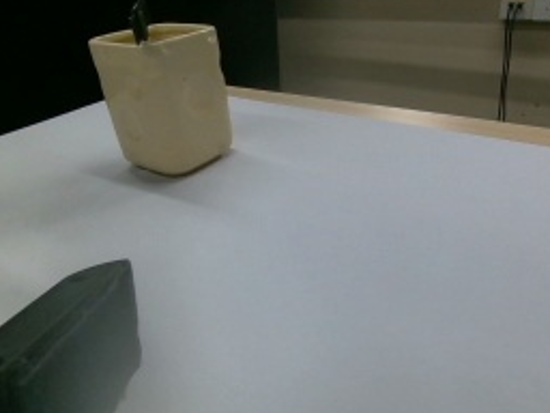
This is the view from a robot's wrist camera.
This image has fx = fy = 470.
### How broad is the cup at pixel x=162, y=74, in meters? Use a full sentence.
Edge to edge, the cup at pixel x=162, y=74 spans 0.095 meters.

